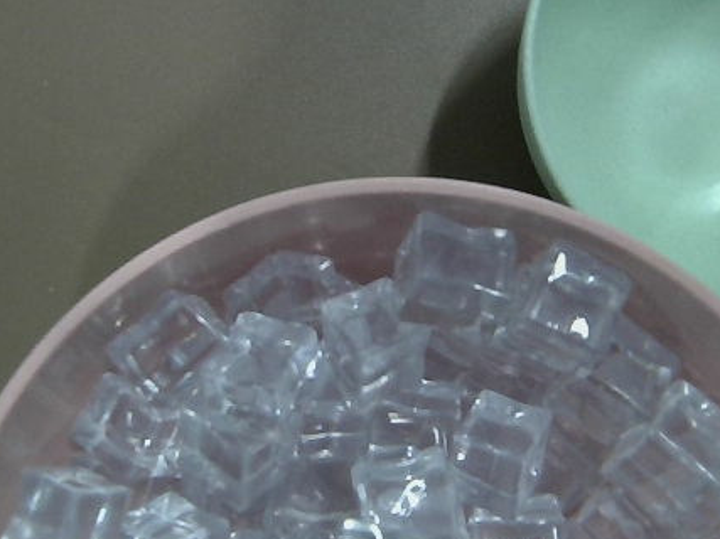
how far away is the surface at (574, 36) from the camera in this shot
It's roughly 24.6 centimetres from the lens.

Which is the far one, the surface at (299, 469) or the surface at (503, 44)?
It would be the surface at (503, 44).

Depth of the surface at (110, 214) from the viewer?
It's 25.7 centimetres away.

How far is it from the surface at (88, 236) over to the surface at (317, 105)?
Approximately 8.9 centimetres.

Find out if the surface at (88, 236) is farther than 10 centimetres from the camera
Reply YES or NO.
YES

Checking: how far is the surface at (110, 214) from the surface at (299, 469)?
I get 11.6 centimetres.

